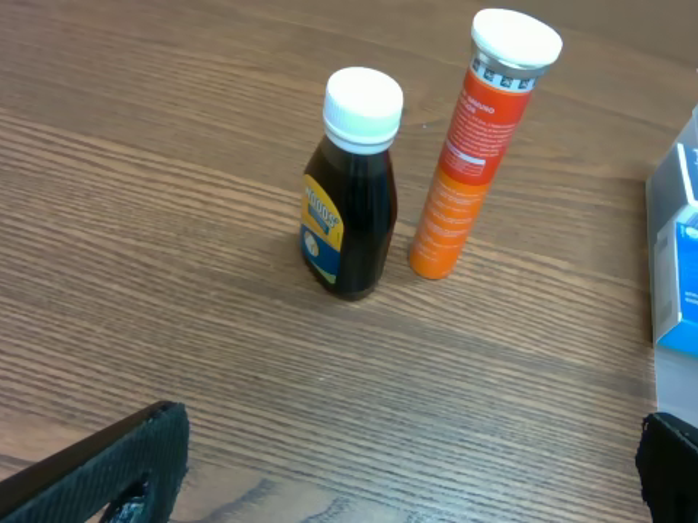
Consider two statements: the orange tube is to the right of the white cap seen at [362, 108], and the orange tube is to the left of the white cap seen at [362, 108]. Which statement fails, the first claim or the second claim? the second claim
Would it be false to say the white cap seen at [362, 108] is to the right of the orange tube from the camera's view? yes
